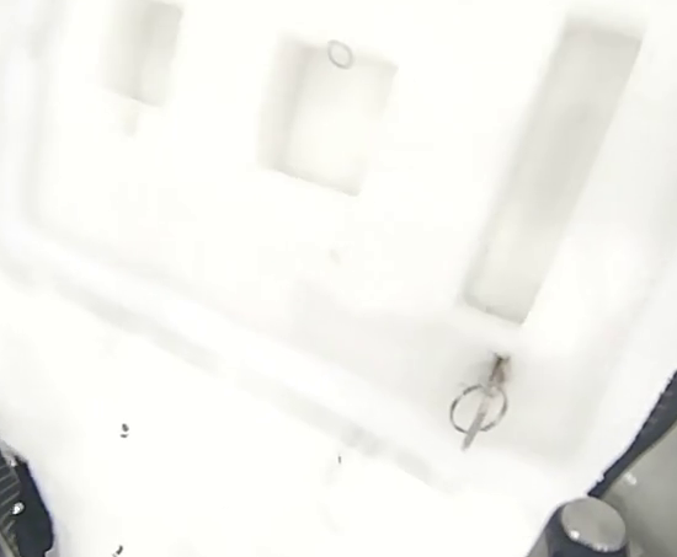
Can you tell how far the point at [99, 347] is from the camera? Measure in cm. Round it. 33
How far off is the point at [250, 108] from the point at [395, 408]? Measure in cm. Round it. 14
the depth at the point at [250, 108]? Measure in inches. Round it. 10
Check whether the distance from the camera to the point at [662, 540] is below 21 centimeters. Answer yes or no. Yes
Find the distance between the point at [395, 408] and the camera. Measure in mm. 259
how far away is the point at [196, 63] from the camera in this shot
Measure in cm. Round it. 25
